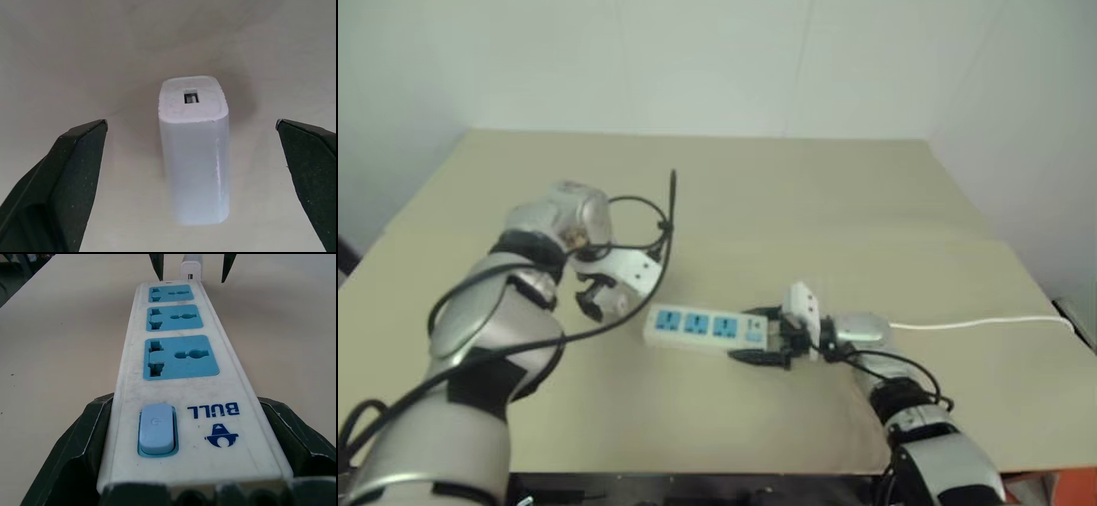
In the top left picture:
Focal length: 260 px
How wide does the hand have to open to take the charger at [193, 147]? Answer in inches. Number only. 1.0
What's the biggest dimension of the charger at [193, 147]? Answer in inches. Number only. 2.4
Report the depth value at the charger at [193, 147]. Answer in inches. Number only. 3.7
